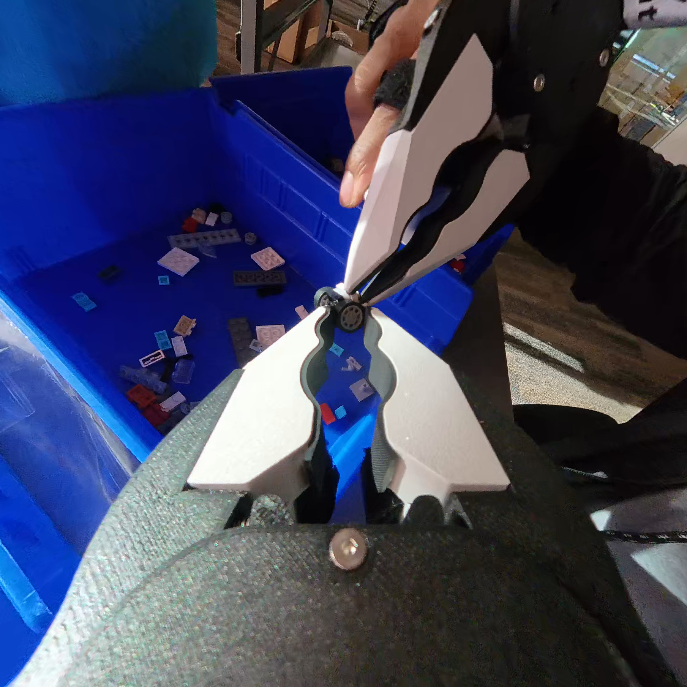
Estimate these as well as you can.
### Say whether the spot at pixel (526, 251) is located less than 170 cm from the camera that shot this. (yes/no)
No

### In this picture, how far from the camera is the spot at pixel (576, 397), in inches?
About 61 in

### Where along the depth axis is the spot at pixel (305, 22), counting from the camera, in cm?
About 226 cm

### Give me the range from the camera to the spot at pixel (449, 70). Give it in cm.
About 11 cm

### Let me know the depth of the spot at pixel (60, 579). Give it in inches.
About 4 in

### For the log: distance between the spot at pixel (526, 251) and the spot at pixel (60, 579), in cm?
About 260 cm

